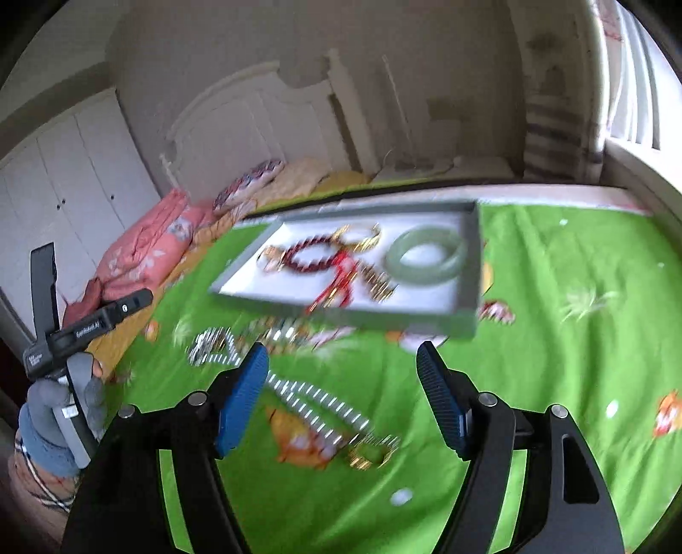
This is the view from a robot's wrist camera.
Give me the depth of the gold brooch at (377, 284). Report lengths in centimetres.
24.8
What's the length of the vector from the white floor at (425, 297) to the surface at (357, 159)? Report lengths in centimetres.
100.2
From the camera, how far is the white floor at (425, 297)? Report lengths in centimetres.
22.3
depth from camera for the surface at (261, 286)
Report lengths in centimetres.
31.8
Farther one, the surface at (563, 284) or the surface at (357, 159)?
surface at (357, 159)
Estimate depth: the surface at (249, 306). Report lengths in centimetres.
27.0
